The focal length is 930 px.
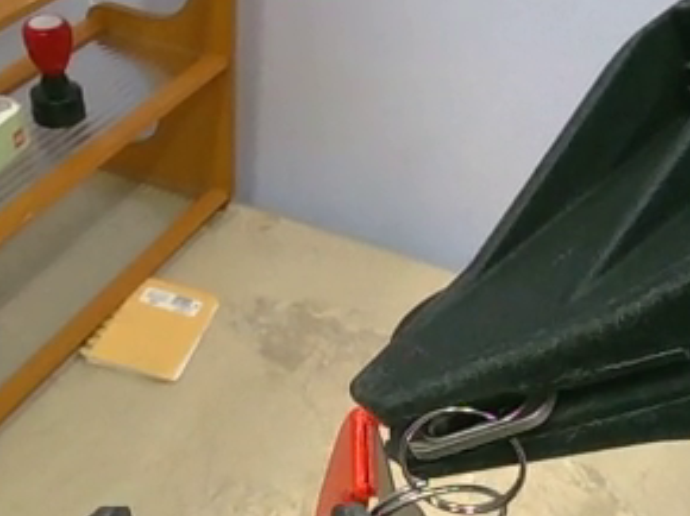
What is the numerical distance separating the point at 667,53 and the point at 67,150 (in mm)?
609

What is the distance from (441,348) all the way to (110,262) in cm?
72.5

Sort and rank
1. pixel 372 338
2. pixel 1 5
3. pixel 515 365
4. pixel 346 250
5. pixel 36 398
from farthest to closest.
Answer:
1. pixel 346 250
2. pixel 372 338
3. pixel 36 398
4. pixel 1 5
5. pixel 515 365

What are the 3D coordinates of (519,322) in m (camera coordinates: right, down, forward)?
(0.025, 0.009, 0.134)

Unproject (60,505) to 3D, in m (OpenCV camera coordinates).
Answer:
(-0.197, 0.171, 0.614)

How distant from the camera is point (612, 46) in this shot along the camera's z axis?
733 mm

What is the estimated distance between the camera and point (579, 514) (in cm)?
64.8

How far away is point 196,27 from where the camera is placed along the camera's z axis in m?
0.80

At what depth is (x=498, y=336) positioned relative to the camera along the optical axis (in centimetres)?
13.4

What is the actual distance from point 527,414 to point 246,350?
25.00 inches

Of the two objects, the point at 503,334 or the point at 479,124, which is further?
the point at 479,124

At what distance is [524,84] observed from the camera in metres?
0.78

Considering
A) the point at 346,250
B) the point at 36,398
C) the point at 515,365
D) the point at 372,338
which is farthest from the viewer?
the point at 346,250

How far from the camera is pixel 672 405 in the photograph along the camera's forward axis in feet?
0.40

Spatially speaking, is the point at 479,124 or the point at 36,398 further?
the point at 479,124

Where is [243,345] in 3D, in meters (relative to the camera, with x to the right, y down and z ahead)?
(-0.084, 0.073, 0.759)

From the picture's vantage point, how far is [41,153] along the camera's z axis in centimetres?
69.4

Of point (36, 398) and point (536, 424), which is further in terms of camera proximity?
point (36, 398)

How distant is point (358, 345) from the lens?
0.77 metres

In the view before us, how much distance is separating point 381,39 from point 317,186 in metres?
0.17

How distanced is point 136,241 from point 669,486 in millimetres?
500

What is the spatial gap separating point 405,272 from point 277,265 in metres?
0.12

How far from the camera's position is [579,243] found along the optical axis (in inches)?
5.59
